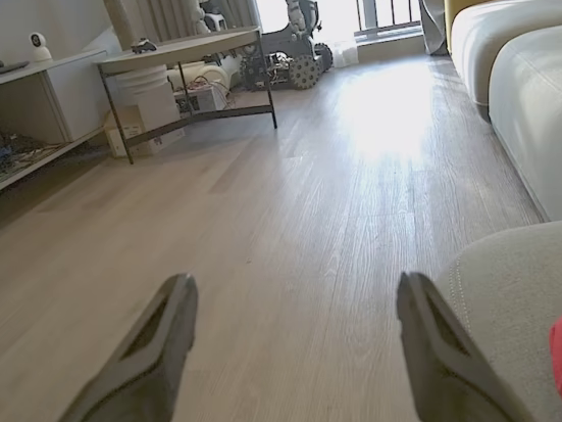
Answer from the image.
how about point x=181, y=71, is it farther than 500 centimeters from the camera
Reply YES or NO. NO.
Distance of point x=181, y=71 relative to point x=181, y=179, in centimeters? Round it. 106
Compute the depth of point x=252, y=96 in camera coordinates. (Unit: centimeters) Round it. 332
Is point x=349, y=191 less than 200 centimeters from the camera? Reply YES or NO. YES.
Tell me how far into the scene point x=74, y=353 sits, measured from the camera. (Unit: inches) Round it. 43
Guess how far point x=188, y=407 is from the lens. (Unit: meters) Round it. 0.86
